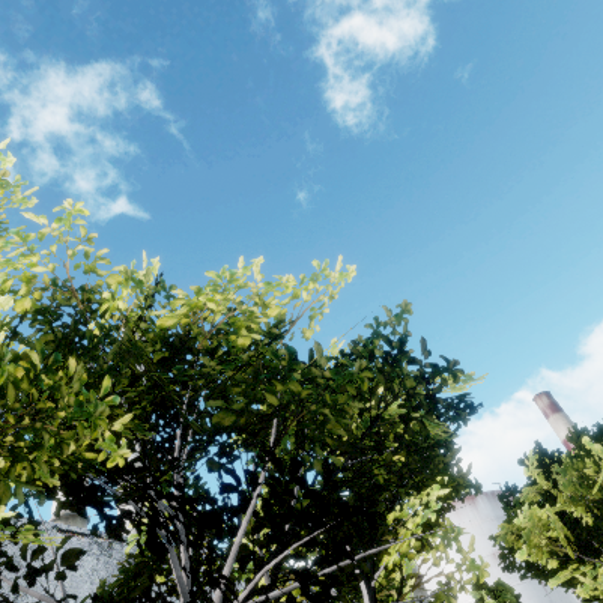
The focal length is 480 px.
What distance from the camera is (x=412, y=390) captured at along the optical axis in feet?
22.1

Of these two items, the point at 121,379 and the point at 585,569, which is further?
the point at 585,569

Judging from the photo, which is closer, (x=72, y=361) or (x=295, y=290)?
(x=72, y=361)

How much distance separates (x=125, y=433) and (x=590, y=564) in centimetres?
1455

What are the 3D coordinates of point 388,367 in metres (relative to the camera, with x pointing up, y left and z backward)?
(-0.97, -1.22, -6.86)

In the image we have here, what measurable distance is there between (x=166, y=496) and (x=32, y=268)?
3.10m

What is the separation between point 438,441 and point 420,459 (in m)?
5.40

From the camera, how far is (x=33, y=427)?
3581 mm

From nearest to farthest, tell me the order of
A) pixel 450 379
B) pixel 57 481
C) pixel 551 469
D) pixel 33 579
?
pixel 57 481
pixel 33 579
pixel 450 379
pixel 551 469

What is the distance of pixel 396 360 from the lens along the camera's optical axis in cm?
683

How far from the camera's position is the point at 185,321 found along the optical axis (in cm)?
529

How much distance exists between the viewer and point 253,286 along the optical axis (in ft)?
17.0

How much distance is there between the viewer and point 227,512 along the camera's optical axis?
584cm

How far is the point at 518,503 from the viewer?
1924 cm

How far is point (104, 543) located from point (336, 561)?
31.1 feet

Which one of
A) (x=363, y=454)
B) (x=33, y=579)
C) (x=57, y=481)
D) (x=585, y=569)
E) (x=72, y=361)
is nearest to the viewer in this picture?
(x=72, y=361)

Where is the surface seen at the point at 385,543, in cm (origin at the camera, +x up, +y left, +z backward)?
(-325, -111, -636)

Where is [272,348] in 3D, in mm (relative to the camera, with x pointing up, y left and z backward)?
(-606, 371, -5996)

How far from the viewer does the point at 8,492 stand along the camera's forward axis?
3526mm

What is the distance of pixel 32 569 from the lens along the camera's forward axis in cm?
564

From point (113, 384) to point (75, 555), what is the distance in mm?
2658

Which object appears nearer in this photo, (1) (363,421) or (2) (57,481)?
(2) (57,481)

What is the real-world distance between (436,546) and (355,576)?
5741 mm
